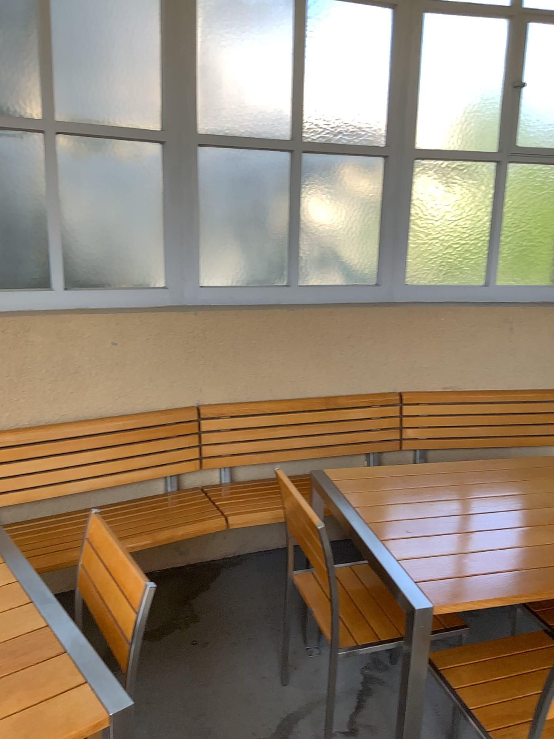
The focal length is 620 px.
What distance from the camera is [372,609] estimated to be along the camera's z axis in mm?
1986

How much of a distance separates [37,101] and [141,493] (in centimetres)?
174

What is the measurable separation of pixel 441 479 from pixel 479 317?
125cm

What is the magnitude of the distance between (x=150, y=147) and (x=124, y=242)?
445mm

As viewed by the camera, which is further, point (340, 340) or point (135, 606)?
point (340, 340)

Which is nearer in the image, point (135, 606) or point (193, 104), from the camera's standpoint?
point (135, 606)

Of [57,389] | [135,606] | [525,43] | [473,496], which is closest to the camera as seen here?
[135,606]

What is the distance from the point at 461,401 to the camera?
3.28 m

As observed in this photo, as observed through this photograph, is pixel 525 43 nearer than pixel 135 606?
No

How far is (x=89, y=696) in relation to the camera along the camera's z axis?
1193 mm

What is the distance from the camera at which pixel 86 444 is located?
265 cm

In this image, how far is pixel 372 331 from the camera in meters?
3.16

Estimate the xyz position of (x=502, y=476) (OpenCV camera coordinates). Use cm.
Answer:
(87, 44, 235)

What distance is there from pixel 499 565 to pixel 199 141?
217cm

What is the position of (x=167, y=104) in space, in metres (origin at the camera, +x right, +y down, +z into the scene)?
(-0.49, -1.15, 2.76)

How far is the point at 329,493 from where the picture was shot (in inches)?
85.5

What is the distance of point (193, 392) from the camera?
9.61ft

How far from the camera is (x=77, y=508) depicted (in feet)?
8.85

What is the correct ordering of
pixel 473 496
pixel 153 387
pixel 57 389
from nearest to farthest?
pixel 473 496 < pixel 57 389 < pixel 153 387

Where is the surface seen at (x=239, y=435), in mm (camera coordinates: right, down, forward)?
(-175, 359, 2963)

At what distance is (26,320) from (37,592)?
5.09 ft

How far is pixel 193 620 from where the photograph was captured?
2.60 metres

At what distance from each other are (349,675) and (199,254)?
193cm
